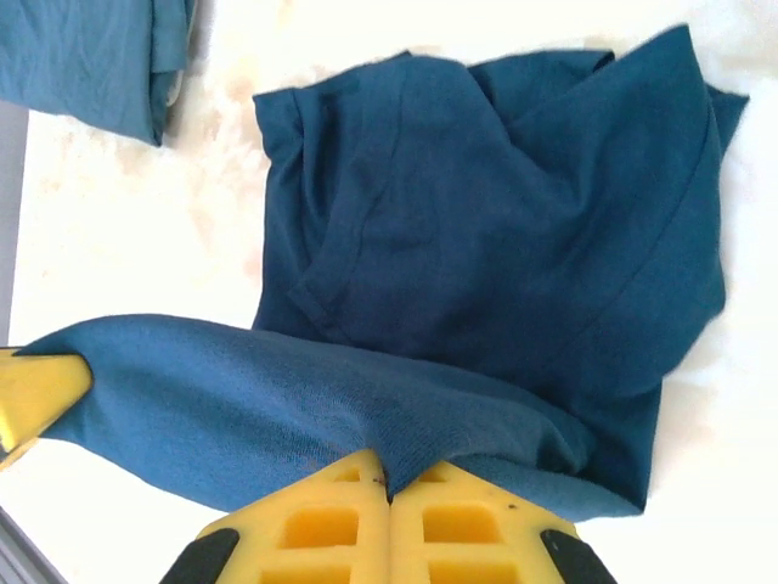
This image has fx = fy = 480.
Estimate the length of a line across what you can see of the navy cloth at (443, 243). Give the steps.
Real size ~ 24.3 cm
Endpoints: (266, 225), (721, 273)
Size in the image = sqrt((721 - 266)**2 + (273 - 225)**2) = 458 px
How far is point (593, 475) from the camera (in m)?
0.21
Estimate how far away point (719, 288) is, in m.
0.19
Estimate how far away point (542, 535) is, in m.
0.06
